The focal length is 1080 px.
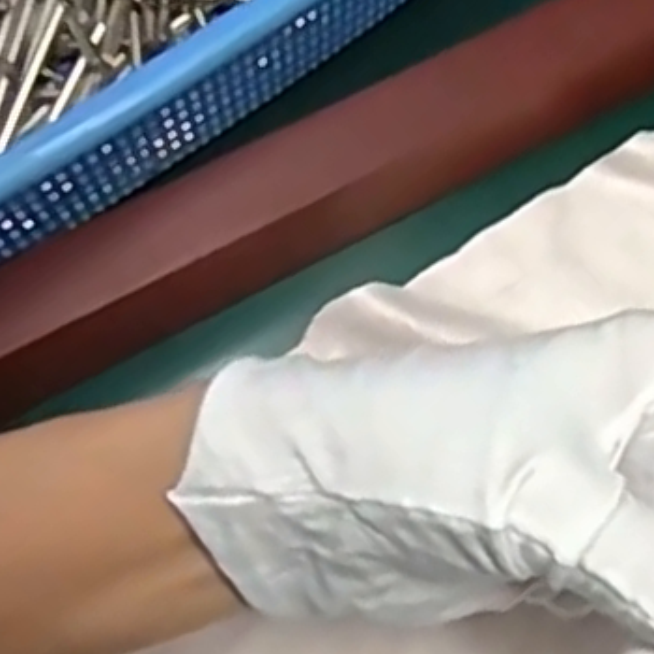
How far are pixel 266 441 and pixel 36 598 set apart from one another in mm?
70

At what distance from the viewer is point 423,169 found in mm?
323

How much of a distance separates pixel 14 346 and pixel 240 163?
78 millimetres

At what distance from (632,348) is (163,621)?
121 millimetres

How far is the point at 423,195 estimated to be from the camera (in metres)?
0.34

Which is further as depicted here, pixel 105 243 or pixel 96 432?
pixel 105 243

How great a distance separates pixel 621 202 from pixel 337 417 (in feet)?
0.54

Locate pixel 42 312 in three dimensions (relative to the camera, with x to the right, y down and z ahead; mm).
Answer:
(-75, -4, 297)

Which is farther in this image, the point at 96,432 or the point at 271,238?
the point at 271,238

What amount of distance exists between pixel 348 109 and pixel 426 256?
0.05 m

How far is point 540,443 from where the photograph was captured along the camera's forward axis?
0.19 meters

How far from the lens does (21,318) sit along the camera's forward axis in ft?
0.98

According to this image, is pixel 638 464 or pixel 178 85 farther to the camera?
pixel 178 85

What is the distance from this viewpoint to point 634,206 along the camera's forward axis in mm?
334

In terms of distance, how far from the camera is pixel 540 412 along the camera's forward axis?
196mm

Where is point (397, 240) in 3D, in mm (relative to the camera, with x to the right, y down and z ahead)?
(22, -28, 338)

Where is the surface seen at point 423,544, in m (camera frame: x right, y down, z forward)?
(0.018, 0.040, 0.200)

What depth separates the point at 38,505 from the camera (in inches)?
9.74

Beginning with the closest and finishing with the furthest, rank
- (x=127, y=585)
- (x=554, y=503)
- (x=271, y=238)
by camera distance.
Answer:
1. (x=554, y=503)
2. (x=127, y=585)
3. (x=271, y=238)

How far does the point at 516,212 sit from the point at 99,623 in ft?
0.57

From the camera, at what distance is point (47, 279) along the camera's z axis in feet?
0.99

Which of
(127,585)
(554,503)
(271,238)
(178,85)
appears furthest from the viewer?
(271,238)

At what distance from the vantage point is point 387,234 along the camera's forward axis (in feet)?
1.11
